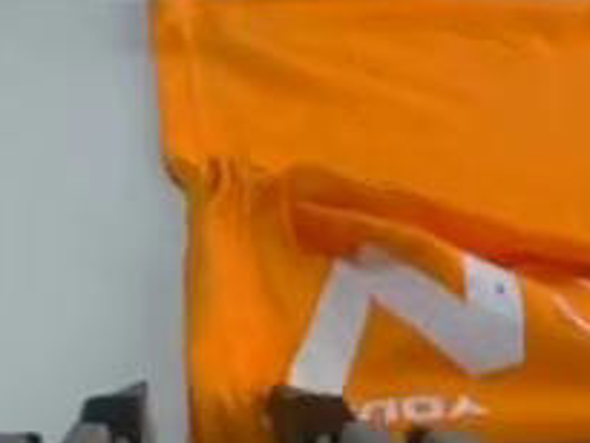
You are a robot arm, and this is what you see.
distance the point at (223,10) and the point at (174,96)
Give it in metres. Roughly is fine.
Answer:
0.10
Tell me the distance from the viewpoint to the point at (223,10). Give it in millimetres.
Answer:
474
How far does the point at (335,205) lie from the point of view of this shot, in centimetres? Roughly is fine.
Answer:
30
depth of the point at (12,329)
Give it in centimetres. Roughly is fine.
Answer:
27
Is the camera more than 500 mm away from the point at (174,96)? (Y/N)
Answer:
N
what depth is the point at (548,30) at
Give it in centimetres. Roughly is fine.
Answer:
47
